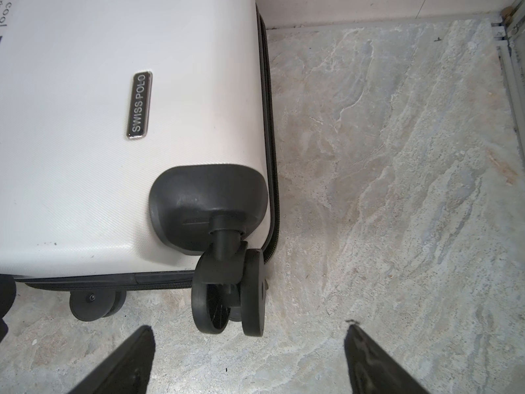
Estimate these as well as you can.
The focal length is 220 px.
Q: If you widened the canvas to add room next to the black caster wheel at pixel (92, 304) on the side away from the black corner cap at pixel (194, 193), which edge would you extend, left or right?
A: left
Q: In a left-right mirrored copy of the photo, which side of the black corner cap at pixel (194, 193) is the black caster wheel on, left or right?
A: right
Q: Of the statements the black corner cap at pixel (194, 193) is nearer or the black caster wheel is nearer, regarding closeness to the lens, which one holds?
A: the black corner cap is nearer
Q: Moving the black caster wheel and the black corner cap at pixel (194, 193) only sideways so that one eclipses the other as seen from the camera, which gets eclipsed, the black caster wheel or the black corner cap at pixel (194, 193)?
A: the black caster wheel
